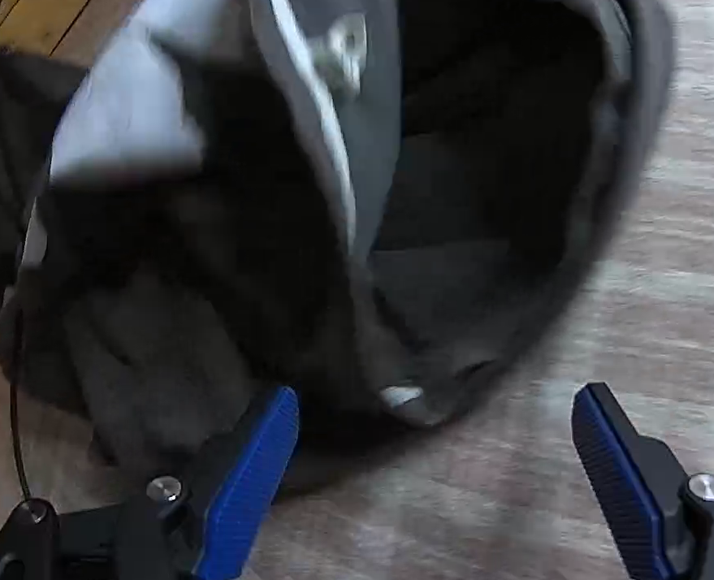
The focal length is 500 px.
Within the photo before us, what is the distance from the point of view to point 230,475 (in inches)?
3.38

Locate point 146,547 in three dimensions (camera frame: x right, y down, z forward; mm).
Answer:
(-34, 40, 66)

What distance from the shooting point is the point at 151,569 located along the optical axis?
6.1 cm

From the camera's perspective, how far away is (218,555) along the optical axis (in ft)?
0.238

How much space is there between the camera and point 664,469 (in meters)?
0.073

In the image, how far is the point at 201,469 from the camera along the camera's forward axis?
0.087 meters

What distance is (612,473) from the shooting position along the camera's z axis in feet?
0.268

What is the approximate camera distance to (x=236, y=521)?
0.082 metres

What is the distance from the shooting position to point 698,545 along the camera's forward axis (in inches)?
2.19

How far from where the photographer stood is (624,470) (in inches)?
3.02

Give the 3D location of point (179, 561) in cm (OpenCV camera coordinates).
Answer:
(-2.9, 4.3, 6.7)
